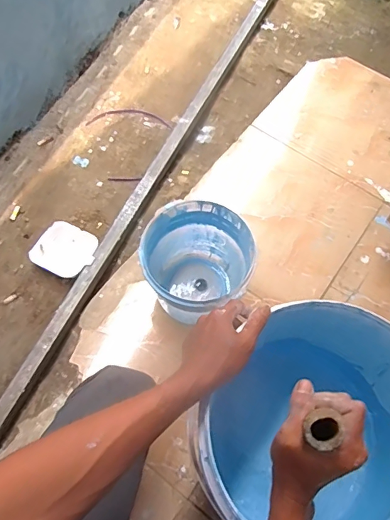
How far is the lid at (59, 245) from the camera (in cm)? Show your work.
Edges: (39, 237), (91, 262)
Actual size ≈ 13.1 cm
Apparent size = sqrt((91 - 39)^2 + (262 - 237)^2) = 58 px
Focal length ≈ 440 px
Distance from the camera = focal length * actual size / apparent size = 440 * 13.1 / 58 = 99.4 cm
